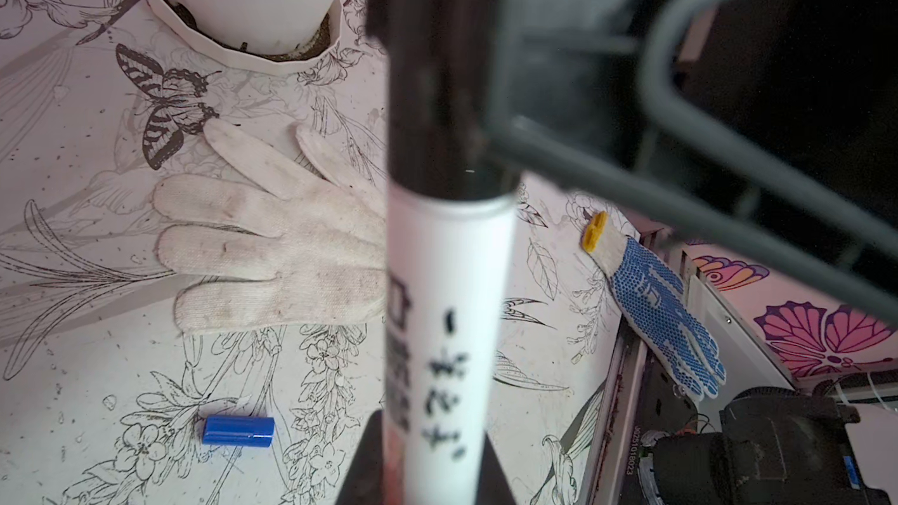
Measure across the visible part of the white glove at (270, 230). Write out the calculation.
Physical size ≈ 12.1 cm
Endpoints: (265, 142), (276, 325)
Size in the image = √((276 - 265)² + (325 - 142)²) = 183 px
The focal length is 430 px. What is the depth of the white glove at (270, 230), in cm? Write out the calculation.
Distance from the camera = focal length · physical size / size in the image = 430 · 12.1 / 183 = 28.4 cm
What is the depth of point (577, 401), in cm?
37.0
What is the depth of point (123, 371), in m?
0.216
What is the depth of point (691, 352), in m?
0.461
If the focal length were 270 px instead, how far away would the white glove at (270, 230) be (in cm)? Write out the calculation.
Distance from the camera = focal length · physical size / size in the image = 270 · 12.1 / 183 = 17.9 cm
